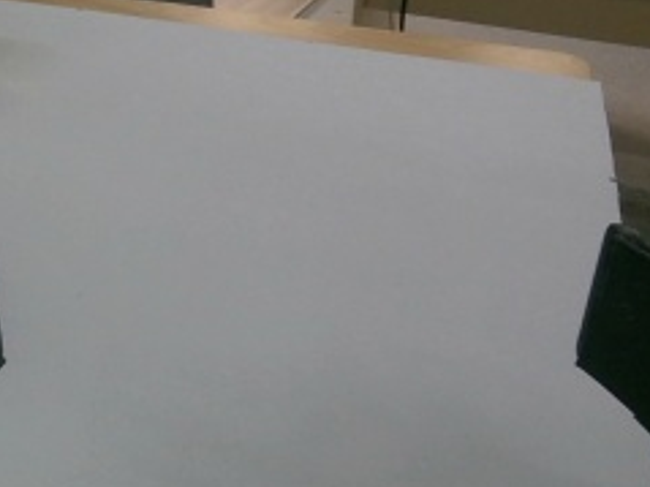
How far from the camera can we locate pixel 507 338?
0.224 meters

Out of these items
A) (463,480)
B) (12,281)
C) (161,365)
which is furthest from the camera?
(12,281)

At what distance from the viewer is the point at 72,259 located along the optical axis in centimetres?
24.3

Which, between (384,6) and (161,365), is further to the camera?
(384,6)

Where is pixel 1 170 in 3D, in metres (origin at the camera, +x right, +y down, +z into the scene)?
(-0.169, -0.039, 0.292)

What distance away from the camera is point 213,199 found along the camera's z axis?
28.2 cm

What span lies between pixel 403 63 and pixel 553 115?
107mm

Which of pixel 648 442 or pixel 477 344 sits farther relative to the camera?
pixel 477 344

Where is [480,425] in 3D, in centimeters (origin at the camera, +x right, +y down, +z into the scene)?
(4.9, 5.9, 19.4)

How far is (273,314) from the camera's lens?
226 mm

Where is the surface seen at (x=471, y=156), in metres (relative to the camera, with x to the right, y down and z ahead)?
(0.076, -0.046, 0.325)

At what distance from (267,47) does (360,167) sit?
0.171 meters

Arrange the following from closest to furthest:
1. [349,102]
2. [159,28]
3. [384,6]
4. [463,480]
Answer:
[463,480]
[349,102]
[159,28]
[384,6]

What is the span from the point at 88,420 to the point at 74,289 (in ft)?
0.213

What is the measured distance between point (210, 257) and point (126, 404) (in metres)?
0.078

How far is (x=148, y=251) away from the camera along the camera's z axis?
0.250 meters

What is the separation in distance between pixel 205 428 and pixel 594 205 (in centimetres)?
21.3

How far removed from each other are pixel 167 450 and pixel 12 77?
309mm

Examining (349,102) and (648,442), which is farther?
(349,102)

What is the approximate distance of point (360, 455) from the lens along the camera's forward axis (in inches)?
7.17

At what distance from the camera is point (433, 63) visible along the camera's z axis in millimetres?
421

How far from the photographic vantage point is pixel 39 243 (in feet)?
0.818

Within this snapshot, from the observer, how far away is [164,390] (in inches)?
7.68
